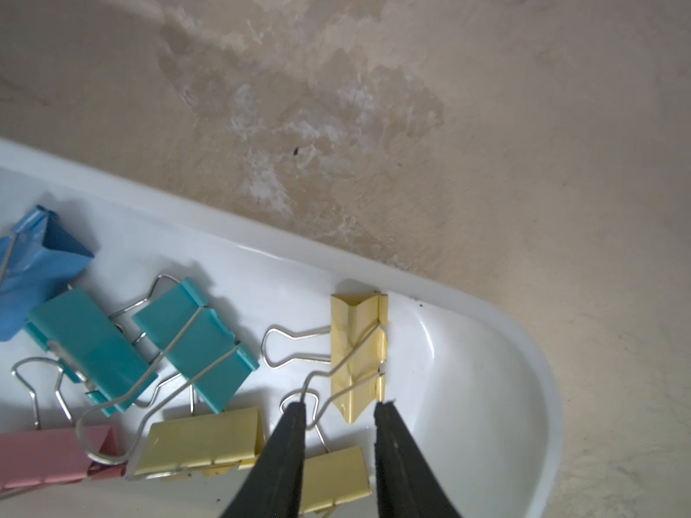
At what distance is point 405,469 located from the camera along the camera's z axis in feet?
0.22

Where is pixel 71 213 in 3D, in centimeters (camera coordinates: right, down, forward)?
(-12.0, -1.9, 12.5)

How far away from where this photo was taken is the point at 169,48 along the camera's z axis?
4.85 inches

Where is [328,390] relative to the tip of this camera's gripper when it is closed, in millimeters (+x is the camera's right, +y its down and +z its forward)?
(-8, 14, 56)

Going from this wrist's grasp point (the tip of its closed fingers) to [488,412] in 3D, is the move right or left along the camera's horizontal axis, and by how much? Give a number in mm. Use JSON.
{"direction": "right", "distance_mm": 58}

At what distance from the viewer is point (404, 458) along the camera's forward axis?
7.0 cm

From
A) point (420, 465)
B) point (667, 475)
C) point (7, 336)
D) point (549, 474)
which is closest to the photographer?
point (420, 465)

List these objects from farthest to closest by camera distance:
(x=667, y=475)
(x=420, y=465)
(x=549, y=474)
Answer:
(x=667, y=475) → (x=549, y=474) → (x=420, y=465)

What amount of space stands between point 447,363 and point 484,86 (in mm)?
128

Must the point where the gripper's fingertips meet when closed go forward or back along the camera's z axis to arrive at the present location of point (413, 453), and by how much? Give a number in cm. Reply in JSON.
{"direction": "back", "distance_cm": 2.2}

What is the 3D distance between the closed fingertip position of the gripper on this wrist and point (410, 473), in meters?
0.03

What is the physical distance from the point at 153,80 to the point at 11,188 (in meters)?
0.07

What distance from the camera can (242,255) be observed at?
5.38 inches

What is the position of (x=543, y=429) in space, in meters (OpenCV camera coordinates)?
(0.063, 0.051, 0.094)

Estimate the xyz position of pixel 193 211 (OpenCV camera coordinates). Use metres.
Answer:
(-0.037, -0.011, 0.070)

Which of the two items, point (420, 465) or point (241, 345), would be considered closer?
point (420, 465)

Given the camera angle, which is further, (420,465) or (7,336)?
(7,336)

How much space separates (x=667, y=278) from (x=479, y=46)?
0.16 meters

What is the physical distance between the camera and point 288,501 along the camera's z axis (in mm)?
72

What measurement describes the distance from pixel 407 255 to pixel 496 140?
2.73 inches

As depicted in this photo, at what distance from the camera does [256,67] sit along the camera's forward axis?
12.8 cm

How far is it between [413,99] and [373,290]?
8.8cm

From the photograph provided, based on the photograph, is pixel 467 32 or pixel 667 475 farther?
pixel 667 475

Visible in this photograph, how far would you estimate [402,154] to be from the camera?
5.56 inches

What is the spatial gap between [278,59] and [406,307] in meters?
0.12

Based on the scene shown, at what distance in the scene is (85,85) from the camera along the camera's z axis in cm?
12.1

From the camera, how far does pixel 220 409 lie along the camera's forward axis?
0.410ft
